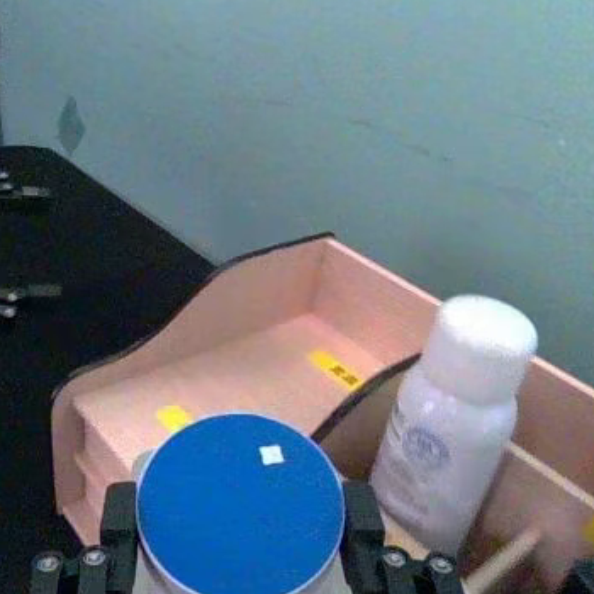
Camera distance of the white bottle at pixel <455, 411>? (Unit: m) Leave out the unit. 0.240
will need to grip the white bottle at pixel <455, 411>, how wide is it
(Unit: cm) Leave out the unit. 4.2
